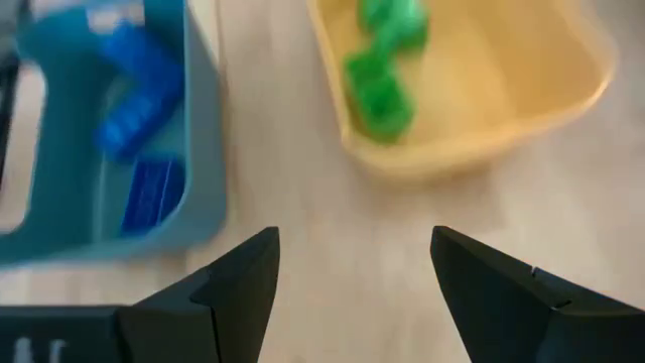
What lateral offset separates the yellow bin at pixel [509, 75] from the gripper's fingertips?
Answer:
Maybe 0.129 m to the right.
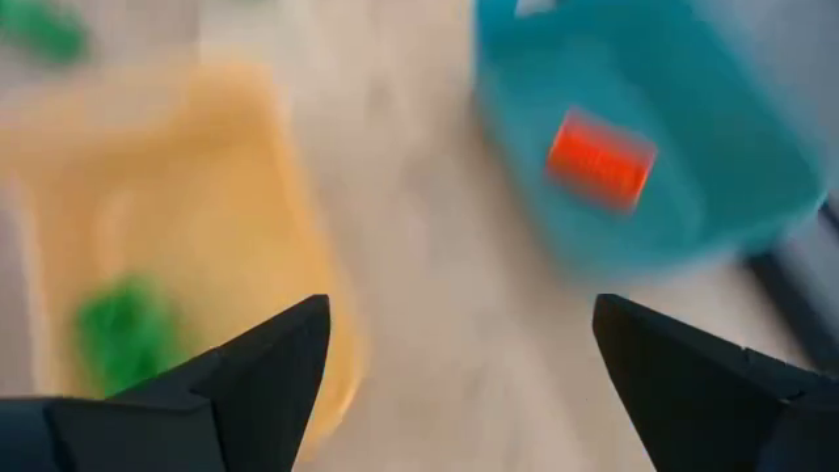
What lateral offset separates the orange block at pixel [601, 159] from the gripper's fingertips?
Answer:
Maybe 0.108 m to the right.
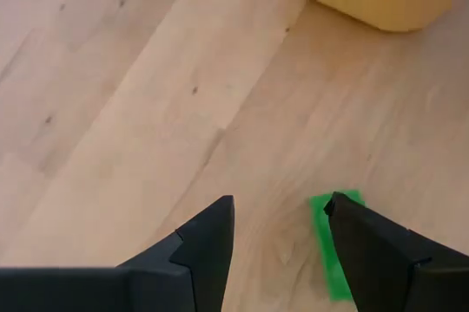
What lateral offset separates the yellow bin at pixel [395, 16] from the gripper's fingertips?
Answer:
Maybe 0.080 m to the right.
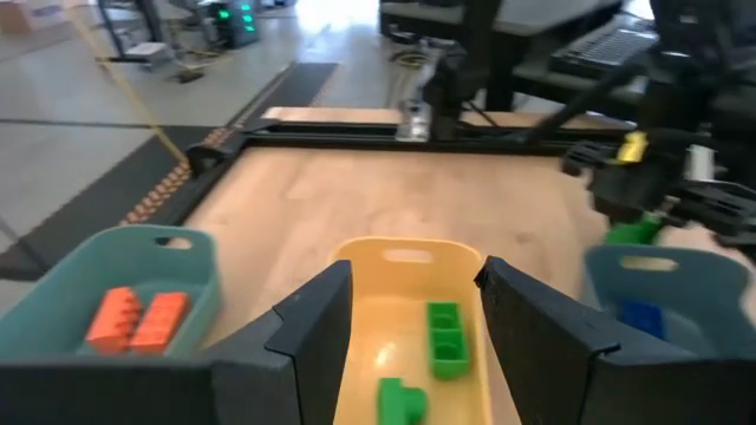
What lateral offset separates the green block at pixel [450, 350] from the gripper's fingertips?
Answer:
Maybe 0.051 m to the right.
